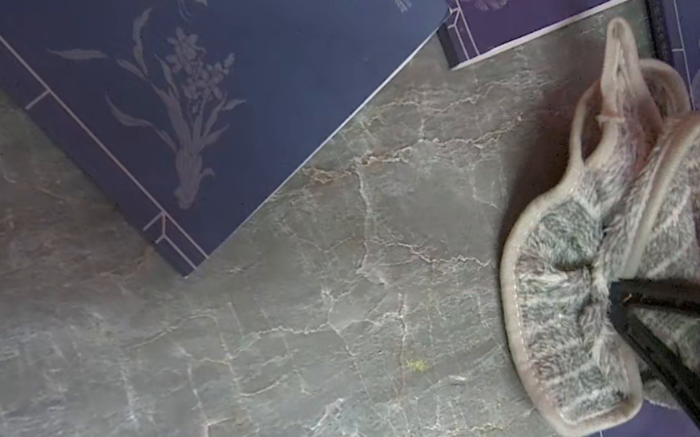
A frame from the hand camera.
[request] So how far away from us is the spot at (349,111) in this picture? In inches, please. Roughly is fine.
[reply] 8 in
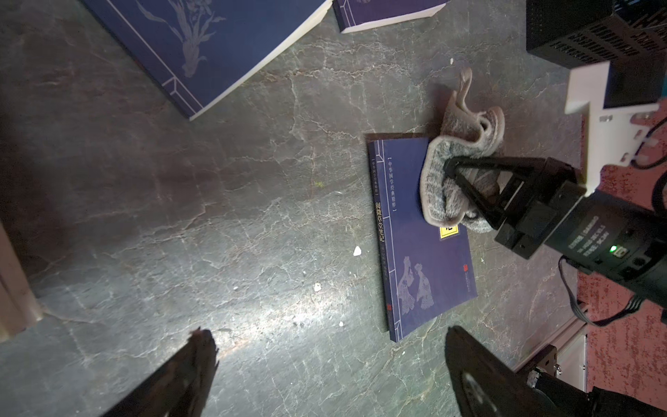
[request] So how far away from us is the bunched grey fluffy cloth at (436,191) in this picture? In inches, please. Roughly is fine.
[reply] 10 in
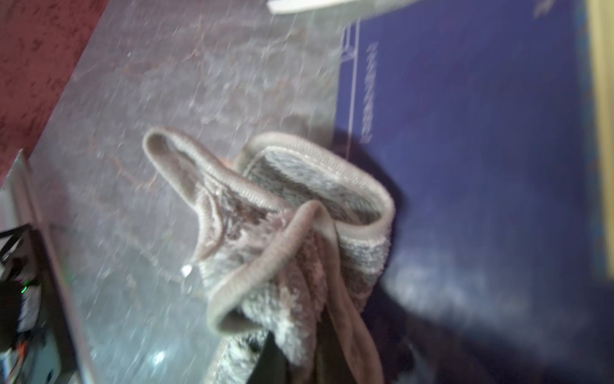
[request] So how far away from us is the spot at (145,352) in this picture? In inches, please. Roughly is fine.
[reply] 6 in
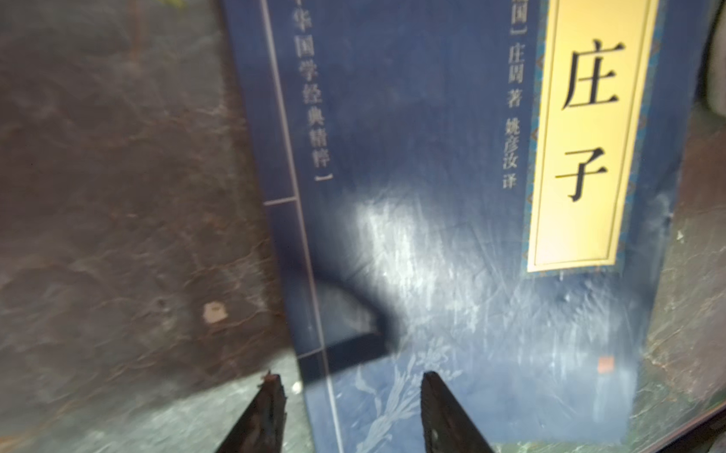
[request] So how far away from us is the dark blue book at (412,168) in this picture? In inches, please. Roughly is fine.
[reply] 4 in
